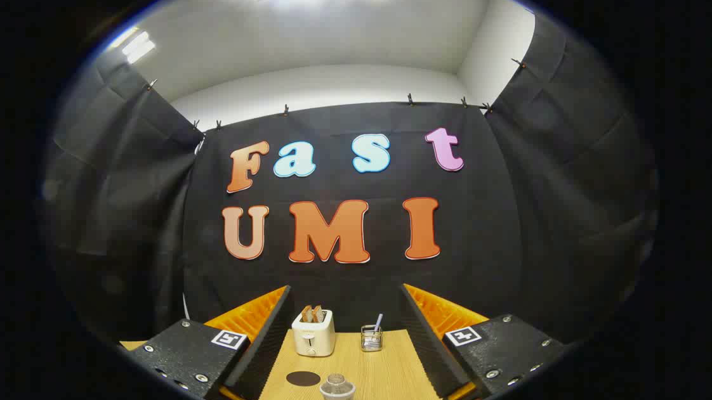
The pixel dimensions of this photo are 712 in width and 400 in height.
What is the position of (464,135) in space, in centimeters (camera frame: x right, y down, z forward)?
(61.4, -41.4, 101.2)

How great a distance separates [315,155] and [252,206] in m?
0.417

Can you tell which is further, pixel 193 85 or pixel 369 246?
pixel 193 85

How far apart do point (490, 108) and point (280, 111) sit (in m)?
1.445

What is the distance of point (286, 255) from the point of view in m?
0.807

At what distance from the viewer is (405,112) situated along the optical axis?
3.619ft

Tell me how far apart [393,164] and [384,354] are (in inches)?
34.80

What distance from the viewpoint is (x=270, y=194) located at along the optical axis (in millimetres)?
921

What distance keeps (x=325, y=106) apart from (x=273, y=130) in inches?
14.69

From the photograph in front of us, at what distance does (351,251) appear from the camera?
790 millimetres

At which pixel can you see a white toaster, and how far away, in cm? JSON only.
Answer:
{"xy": [313, 334], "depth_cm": 47.1}

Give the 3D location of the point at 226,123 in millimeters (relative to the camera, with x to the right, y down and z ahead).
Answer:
(-965, -671, 1243)

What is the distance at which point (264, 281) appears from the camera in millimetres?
769

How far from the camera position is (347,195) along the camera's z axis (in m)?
0.890

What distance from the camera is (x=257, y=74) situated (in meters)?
1.974

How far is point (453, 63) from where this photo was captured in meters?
1.846

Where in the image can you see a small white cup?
[338,397]

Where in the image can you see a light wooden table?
(391, 378)

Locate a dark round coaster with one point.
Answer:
(303,378)

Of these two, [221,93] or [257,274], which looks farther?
[221,93]

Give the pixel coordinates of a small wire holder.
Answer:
(371,338)
